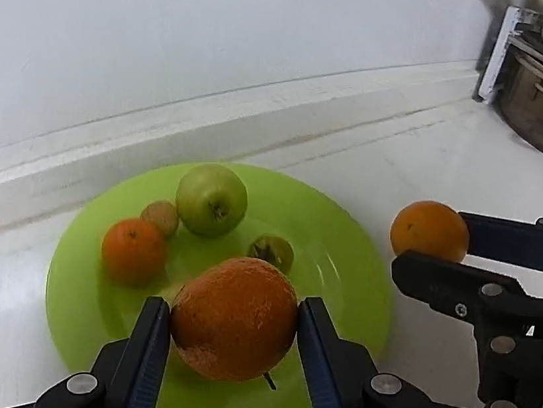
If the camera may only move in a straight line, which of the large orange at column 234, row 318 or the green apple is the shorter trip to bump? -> The large orange
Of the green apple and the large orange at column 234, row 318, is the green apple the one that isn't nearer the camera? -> Yes
